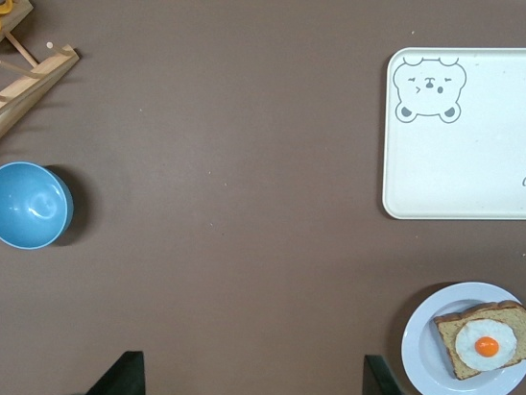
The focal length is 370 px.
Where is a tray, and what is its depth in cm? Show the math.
Location: (484, 120)
Endpoints: (482, 49), (482, 218)
Size in pixels = 218 - 49 = 169 px
Real size ≈ 26.8 cm
Depth = focal length · real size / size in pixels = 370 · 26.8 / 169 = 58.7 cm
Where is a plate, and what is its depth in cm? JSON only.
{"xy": [429, 369], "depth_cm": 63.0}
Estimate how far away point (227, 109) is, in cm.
60.0
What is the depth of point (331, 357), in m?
0.65
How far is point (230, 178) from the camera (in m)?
0.61
